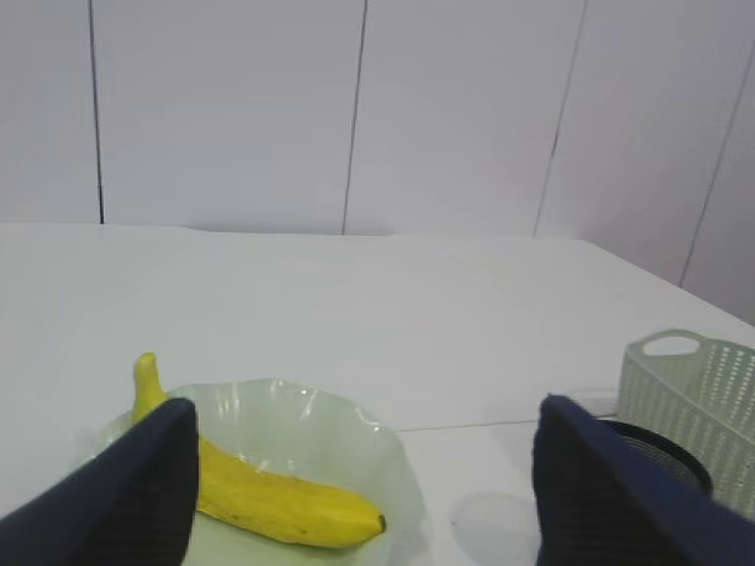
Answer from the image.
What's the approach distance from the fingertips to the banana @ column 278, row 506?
22.2 cm.
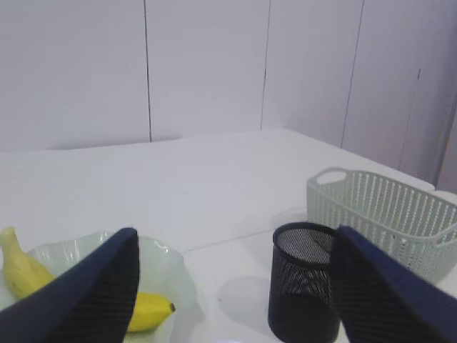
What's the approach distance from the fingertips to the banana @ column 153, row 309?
18.1 cm.
